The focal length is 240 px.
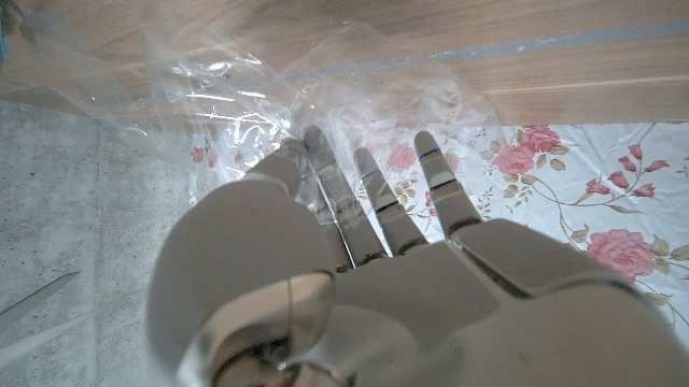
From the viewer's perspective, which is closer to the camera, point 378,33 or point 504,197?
point 378,33

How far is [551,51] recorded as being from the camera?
0.701 ft

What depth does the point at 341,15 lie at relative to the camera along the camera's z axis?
0.617 ft

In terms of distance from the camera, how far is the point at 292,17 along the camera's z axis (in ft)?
0.64

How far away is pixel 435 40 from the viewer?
21.0 centimetres

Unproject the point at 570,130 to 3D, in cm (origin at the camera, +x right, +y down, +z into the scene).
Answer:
(39.5, -10.9, 41.0)

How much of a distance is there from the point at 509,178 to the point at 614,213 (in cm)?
14.9

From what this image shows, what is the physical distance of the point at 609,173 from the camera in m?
0.39

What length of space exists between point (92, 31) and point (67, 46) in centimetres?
7.1

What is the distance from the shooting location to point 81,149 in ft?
2.18

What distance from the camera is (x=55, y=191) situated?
628 millimetres

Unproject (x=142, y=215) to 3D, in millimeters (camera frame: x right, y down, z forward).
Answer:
(-668, 48, 815)

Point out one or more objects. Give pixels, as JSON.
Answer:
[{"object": "film", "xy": [269, 108]}]

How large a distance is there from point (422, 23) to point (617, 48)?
17.1 centimetres

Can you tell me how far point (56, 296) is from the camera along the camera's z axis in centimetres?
65.0

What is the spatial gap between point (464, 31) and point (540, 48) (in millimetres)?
77

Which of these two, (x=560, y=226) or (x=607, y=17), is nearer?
(x=607, y=17)

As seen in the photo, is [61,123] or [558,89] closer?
[558,89]
